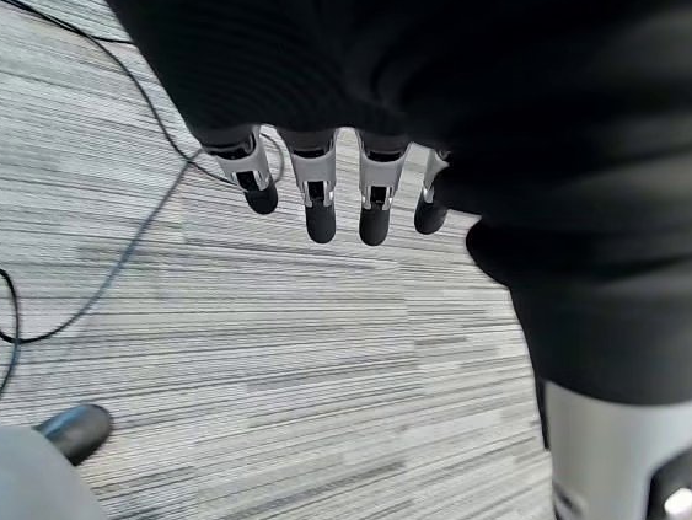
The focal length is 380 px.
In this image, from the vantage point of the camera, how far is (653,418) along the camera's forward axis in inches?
2.60

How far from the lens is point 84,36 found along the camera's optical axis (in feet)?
2.182

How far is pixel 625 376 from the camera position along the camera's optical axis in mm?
65

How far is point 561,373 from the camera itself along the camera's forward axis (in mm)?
73

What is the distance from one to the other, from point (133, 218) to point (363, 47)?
0.653 meters

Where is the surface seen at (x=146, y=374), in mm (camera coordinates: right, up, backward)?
(-289, -167, -563)

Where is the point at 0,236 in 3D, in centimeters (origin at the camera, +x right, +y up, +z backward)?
(-46.3, 3.0, -54.2)

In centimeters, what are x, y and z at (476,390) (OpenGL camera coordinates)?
(31.5, -31.6, -89.4)

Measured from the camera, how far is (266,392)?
0.636m

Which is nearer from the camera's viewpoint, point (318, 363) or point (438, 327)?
point (318, 363)

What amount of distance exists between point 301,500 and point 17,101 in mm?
738

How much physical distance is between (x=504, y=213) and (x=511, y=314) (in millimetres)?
1112

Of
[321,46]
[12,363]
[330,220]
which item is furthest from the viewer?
[12,363]

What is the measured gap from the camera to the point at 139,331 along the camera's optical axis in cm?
57.4

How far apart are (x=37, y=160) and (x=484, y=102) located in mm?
713

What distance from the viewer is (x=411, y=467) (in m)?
0.730

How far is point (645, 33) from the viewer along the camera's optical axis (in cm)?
4.5

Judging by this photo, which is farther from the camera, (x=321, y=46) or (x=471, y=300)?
(x=471, y=300)

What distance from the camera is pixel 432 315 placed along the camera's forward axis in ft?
2.915

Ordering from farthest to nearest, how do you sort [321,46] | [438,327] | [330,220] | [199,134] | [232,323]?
[438,327] → [232,323] → [330,220] → [199,134] → [321,46]

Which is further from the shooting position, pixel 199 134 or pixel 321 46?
pixel 199 134

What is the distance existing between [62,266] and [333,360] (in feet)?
1.461
